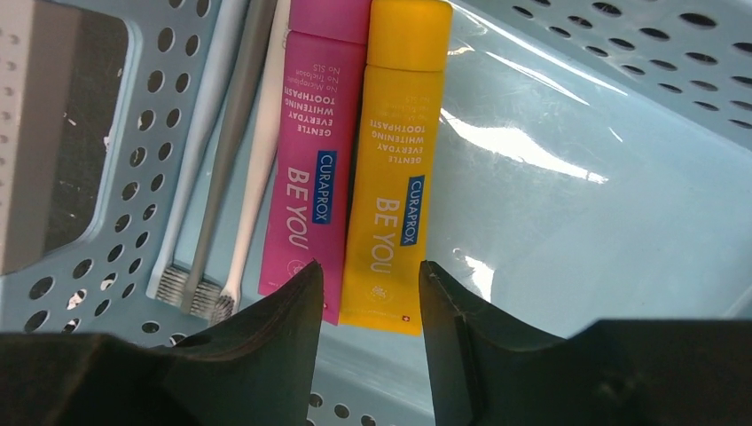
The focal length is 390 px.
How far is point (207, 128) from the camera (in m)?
0.167
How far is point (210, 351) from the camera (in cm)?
6.3
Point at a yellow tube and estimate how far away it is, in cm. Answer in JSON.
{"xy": [411, 22], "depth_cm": 12.6}
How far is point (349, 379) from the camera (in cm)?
21.2
